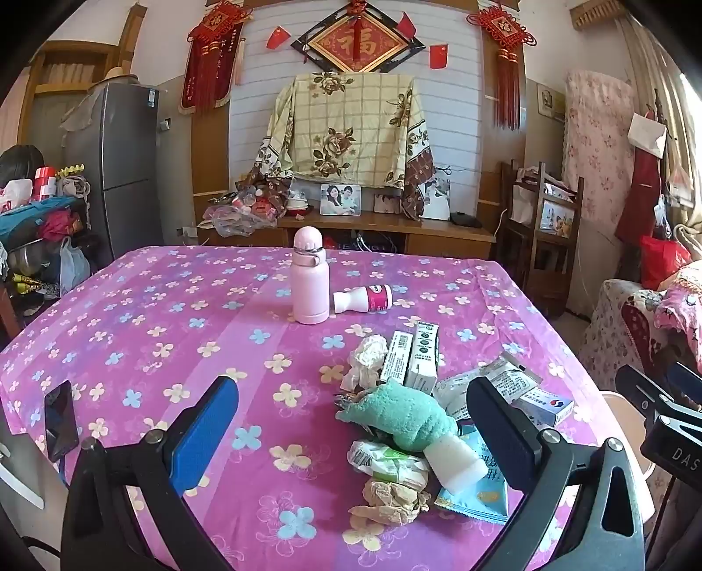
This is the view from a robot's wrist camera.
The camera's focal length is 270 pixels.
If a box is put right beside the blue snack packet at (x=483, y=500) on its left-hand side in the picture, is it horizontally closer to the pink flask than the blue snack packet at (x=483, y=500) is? yes
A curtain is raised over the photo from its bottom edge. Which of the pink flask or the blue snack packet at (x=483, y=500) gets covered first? the blue snack packet
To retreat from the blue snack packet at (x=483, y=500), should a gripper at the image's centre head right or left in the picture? left
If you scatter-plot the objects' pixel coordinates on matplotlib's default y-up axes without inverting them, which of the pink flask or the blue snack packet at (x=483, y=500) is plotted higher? the blue snack packet
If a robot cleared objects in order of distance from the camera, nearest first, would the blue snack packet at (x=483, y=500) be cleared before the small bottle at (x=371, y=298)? yes
